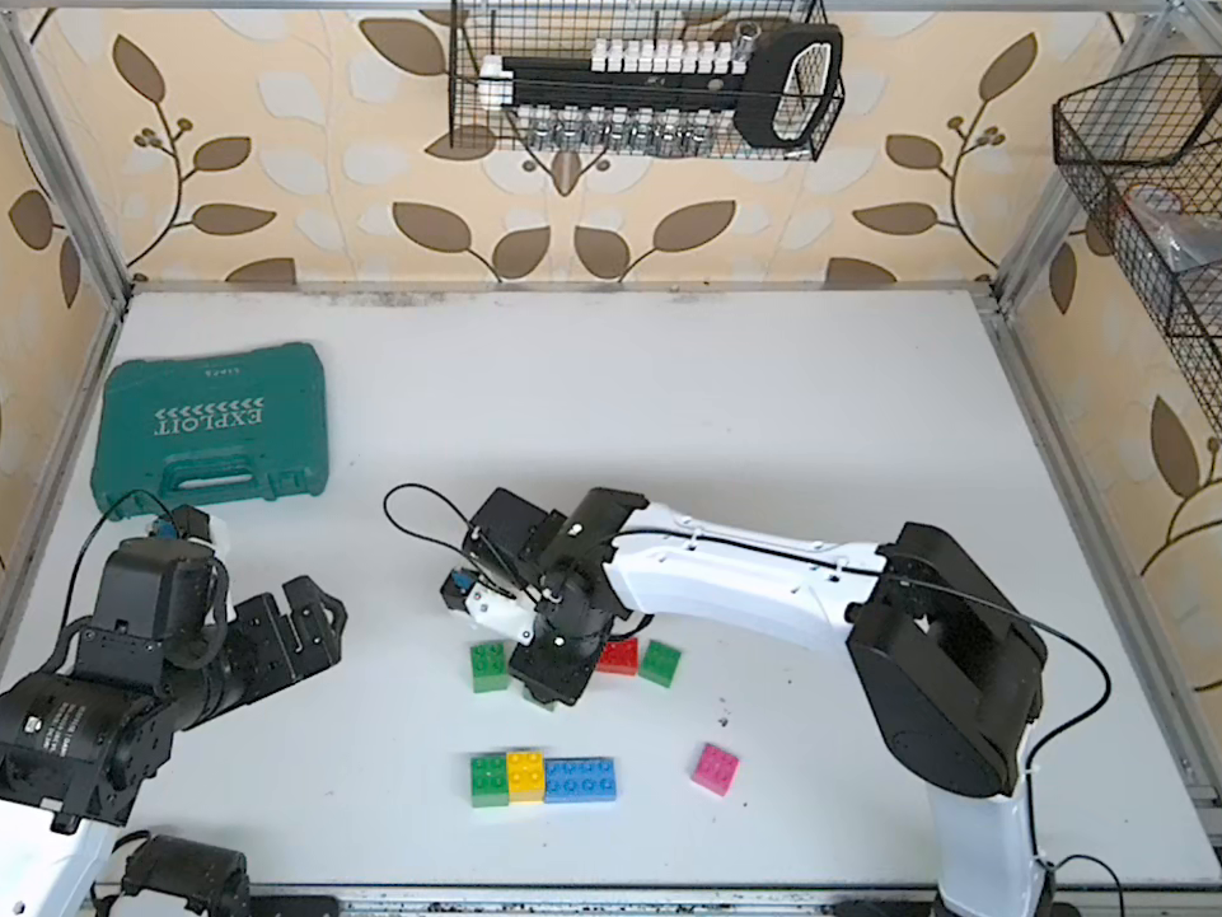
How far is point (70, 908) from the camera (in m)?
0.466
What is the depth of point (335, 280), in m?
1.262
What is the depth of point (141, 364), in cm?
109.2
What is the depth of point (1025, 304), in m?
1.246
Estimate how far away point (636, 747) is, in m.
0.864
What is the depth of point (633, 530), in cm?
63.4
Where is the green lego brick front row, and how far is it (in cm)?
(488, 775), 81.4 cm
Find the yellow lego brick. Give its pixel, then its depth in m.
(527, 768), 0.816 m
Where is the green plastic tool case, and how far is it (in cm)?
(252, 425), 103.2 cm
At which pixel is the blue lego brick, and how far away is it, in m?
(563, 779), 0.830 m
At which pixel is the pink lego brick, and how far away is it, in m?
(715, 770), 0.830 m
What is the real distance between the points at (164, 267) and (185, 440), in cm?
32.6
